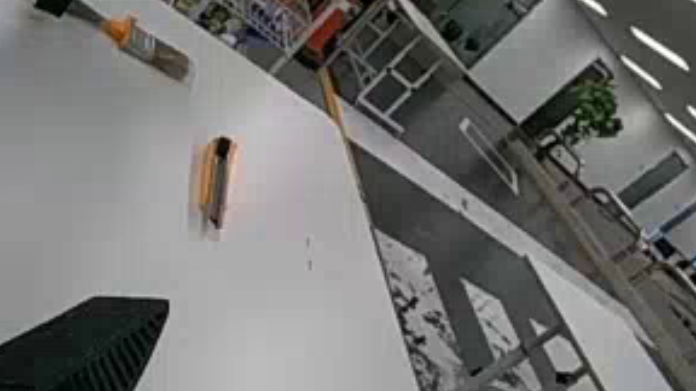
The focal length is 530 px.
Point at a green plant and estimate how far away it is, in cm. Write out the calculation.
Pixel: (595, 124)
Opposite edges: (583, 84), (594, 136)
Size in the image = sqrt((594 - 583)^2 + (136 - 84)^2) = 53 px
True size ≈ 71.8 cm
Depth = focal length * true size / size in the image = 530 * 71.8 / 53 = 718.0 cm
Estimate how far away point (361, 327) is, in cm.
58.1
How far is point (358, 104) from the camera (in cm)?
385.4
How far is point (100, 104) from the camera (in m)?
0.525
